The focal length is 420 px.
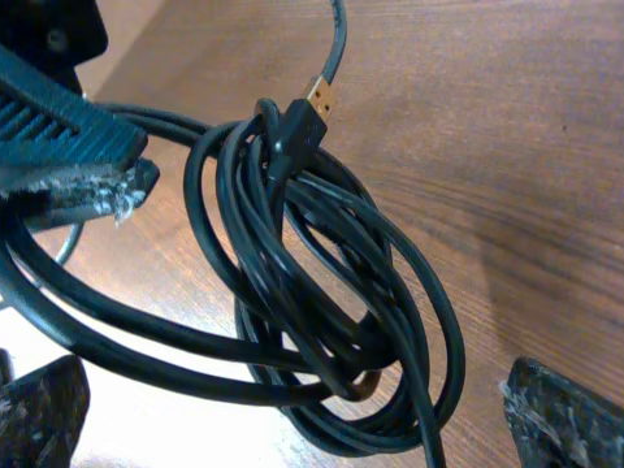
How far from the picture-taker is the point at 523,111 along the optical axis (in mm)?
235

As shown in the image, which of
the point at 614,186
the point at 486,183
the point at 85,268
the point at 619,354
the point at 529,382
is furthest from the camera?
the point at 85,268

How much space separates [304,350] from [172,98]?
518 millimetres

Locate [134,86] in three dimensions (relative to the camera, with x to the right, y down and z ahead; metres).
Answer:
(-0.285, -0.237, 0.664)

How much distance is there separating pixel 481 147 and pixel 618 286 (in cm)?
10.1

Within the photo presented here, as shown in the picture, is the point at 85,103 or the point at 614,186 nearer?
the point at 85,103

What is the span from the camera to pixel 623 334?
16.4cm

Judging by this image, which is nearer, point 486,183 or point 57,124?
point 57,124

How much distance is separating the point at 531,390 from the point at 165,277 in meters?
0.32

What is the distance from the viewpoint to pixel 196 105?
489 mm

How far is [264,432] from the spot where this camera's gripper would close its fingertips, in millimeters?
161

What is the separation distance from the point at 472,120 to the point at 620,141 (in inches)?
2.99

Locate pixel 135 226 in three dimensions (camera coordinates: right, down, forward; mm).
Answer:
(-186, -8, 437)

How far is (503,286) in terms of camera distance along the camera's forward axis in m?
0.20

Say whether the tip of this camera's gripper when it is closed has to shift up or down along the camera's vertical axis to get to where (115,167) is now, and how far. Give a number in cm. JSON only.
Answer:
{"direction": "up", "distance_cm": 5.1}

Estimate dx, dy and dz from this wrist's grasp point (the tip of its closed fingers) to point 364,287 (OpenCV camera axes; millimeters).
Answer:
(19, -19, 27)

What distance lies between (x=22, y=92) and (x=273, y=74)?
338 millimetres

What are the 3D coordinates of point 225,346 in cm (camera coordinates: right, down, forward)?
(-2.1, 2.7, 10.0)

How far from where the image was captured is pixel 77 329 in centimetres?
8.3

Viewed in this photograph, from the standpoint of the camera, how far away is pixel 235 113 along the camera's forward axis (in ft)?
1.39

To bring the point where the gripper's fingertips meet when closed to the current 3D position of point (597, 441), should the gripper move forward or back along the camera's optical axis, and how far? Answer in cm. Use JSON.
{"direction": "back", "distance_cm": 2.5}

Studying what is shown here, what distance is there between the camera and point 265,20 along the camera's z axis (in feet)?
1.60

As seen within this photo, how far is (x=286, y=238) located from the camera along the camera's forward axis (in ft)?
0.97

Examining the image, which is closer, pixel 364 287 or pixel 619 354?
pixel 364 287

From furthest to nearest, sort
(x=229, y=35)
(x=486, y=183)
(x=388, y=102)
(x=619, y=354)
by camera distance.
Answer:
1. (x=229, y=35)
2. (x=388, y=102)
3. (x=486, y=183)
4. (x=619, y=354)

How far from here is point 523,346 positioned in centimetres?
18.2

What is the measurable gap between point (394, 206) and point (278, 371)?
0.547 feet
